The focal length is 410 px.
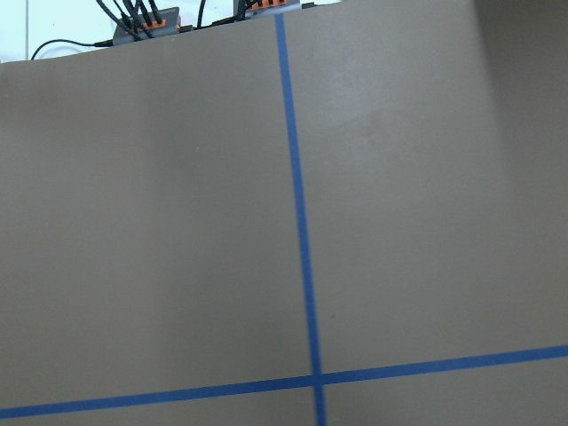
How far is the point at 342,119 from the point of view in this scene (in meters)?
0.44

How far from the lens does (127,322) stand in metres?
0.42

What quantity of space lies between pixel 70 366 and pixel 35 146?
0.24 metres

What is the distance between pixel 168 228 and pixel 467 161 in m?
0.32

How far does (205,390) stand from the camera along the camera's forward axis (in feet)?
1.32

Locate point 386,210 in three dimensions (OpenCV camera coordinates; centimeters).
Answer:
(10.4, -0.1, 41.7)

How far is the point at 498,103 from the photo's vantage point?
0.42 m

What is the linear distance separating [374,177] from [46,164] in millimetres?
363

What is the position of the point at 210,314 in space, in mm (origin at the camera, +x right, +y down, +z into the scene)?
(-75, 105, 416)

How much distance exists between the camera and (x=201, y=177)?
0.44 metres

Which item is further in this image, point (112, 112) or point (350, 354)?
point (112, 112)

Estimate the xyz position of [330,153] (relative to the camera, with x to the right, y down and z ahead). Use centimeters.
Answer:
(4.9, -6.1, 43.2)

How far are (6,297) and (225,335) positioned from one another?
24.3 centimetres

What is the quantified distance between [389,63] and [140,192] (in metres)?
0.30

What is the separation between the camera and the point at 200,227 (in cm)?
43.2

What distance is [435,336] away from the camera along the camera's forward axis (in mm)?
393

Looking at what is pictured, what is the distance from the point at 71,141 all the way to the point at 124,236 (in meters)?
0.13

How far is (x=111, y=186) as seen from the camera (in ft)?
1.47

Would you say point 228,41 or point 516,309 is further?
point 228,41

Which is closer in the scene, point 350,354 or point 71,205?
point 350,354

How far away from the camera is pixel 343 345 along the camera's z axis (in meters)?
0.40
